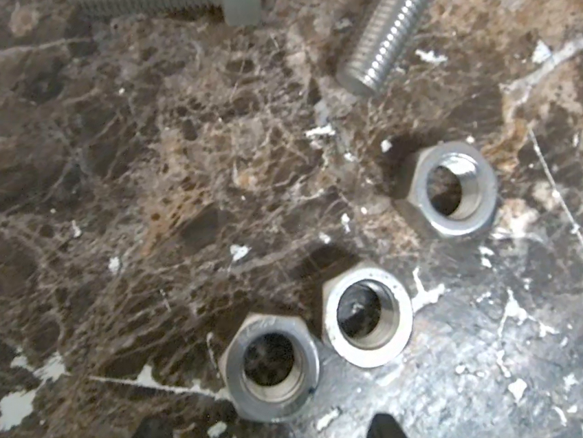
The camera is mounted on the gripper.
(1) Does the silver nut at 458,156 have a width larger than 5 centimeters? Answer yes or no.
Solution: No
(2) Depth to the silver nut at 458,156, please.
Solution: 13 centimeters
